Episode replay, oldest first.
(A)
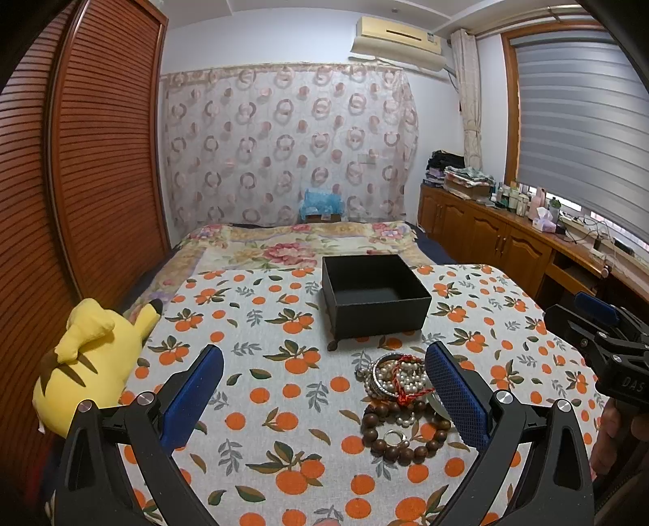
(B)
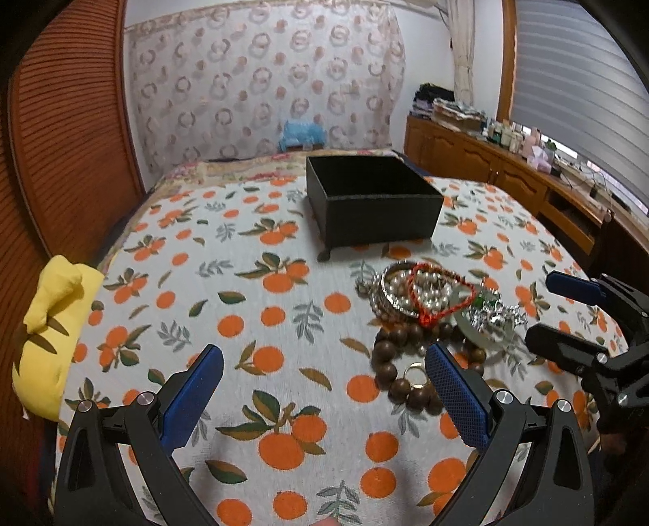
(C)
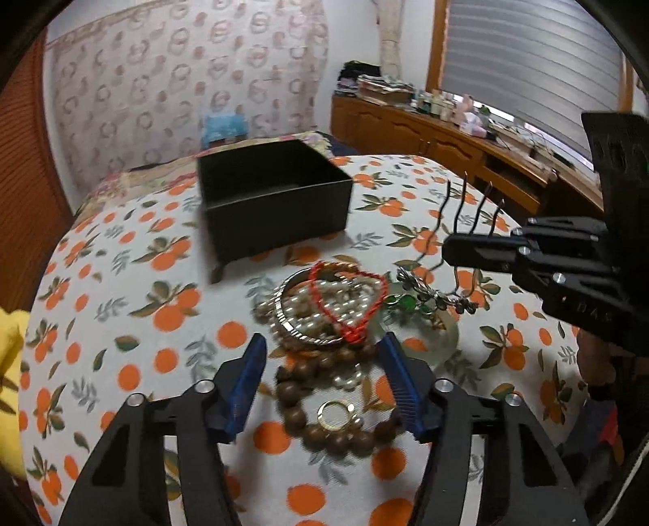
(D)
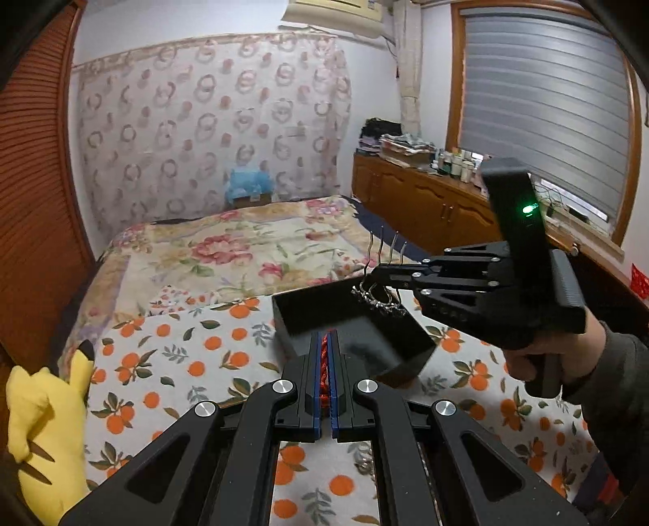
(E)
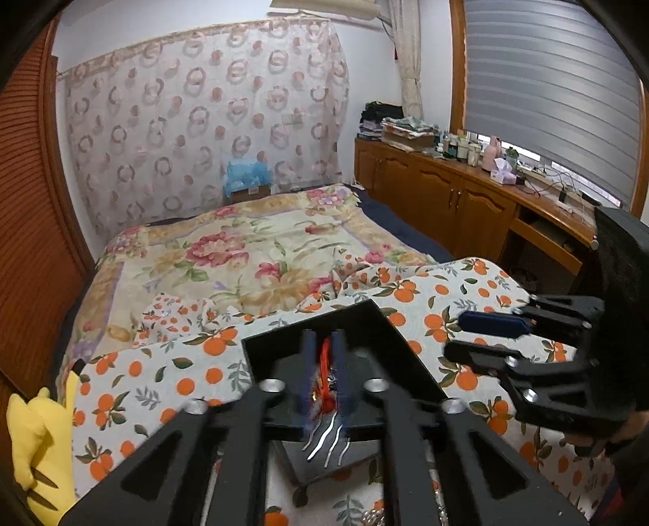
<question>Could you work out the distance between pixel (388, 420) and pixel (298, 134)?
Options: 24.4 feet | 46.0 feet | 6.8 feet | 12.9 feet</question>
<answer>6.8 feet</answer>
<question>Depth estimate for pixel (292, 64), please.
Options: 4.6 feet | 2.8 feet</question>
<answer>4.6 feet</answer>
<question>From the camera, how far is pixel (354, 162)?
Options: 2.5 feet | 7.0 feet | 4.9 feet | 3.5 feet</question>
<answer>7.0 feet</answer>
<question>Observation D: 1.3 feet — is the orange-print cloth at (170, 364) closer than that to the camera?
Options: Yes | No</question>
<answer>Yes</answer>
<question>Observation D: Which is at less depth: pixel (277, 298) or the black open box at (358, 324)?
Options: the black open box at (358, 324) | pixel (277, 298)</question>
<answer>pixel (277, 298)</answer>
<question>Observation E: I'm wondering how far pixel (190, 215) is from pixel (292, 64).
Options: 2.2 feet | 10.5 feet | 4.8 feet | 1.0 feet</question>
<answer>4.8 feet</answer>
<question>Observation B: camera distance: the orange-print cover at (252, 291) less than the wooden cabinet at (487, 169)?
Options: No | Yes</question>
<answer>Yes</answer>
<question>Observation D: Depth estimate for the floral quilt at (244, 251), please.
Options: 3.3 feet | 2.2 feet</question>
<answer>3.3 feet</answer>
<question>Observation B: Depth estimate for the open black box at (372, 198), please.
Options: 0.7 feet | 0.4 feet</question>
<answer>0.7 feet</answer>
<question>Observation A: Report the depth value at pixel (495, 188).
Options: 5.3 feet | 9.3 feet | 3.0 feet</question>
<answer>5.3 feet</answer>
